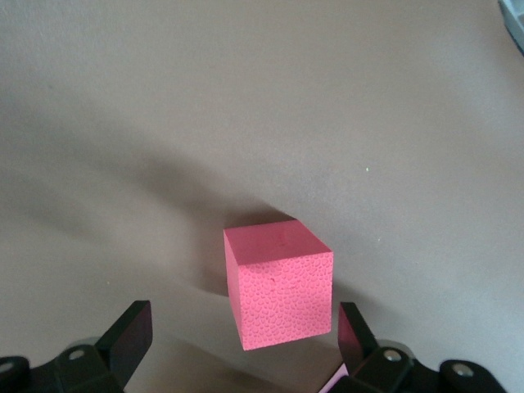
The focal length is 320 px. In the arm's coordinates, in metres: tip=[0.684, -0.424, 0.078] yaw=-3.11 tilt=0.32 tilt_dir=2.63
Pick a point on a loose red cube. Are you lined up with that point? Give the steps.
Loose red cube: pixel (281, 282)
Where the gripper would land: (234, 292)
Offset right in the picture ≈ 0.027 m
Offset up in the picture ≈ 0.005 m
Picture right, in the arm's axes = (cos(yaw), sin(yaw)) = (cos(-3.11), sin(-3.11)) = (-1.000, -0.032)
Picture up, in the arm's axes = (-sin(yaw), cos(yaw)) = (0.032, -1.000)
Move = offset right × picture right + offset up × picture up = 0.027 × (-1.000, -0.032) + 0.005 × (0.032, -1.000) = (-0.027, -0.006) m
New position = tip + move = (0.684, -0.424) + (-0.027, -0.006) = (0.657, -0.430) m
Distance to move = √((-0.027)² + (-0.006)²) = 0.028 m
Lined up (within 0.02 m)? 0.028 ≥ 0.02, so no
